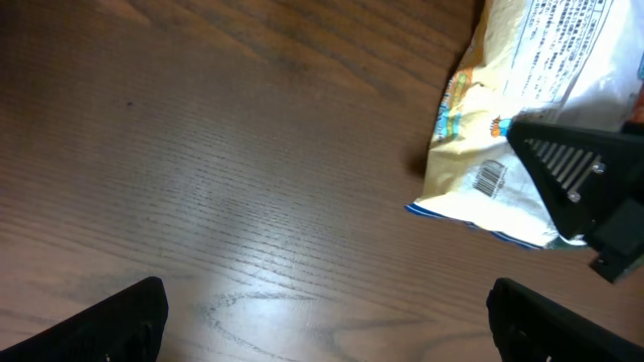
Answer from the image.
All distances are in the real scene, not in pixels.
**Say how far the point at (517, 34) is from the point at (260, 136). Reply in plain English.**
The distance separating the point at (517, 34) and the point at (260, 136) is roughly 18.2 centimeters.

**What's the camera depth reading for the point at (260, 136)? Reply in plain English.**
The range from the camera to the point at (260, 136) is 24.5 centimeters.

**How far away does the point at (352, 179) sit from the point where this was shot? Reply in plain English.**
The point at (352, 179) lies at roughly 26.2 centimeters from the camera.

**Report the depth value at the point at (253, 192). Reply in plain English.**
The camera sees the point at (253, 192) at a depth of 25.8 centimeters.

**Which is closer to where the photo was taken from, the point at (483, 25) or the point at (532, 285)? Reply in plain English.**
Comparing the point at (483, 25) and the point at (532, 285), the smaller distance from the camera belongs to the point at (483, 25).

**does the point at (322, 293) exceed 46 centimeters in distance from the camera
Answer yes or no.**
No.

